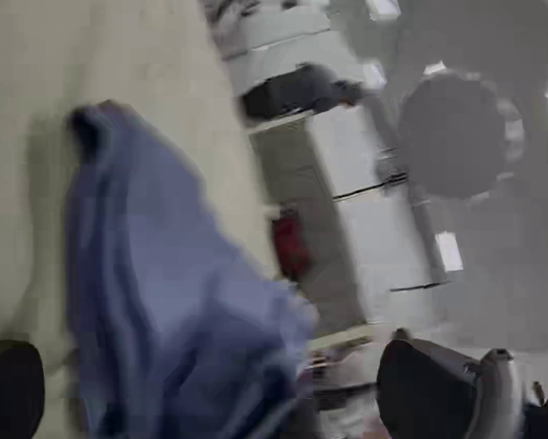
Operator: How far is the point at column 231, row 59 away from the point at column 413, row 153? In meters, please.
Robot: 2.54 metres
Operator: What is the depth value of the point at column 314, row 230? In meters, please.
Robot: 1.38 metres
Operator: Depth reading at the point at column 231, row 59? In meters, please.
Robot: 3.25 metres
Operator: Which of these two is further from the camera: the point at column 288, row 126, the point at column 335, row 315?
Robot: the point at column 288, row 126
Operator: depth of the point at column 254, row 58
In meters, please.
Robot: 3.21 metres
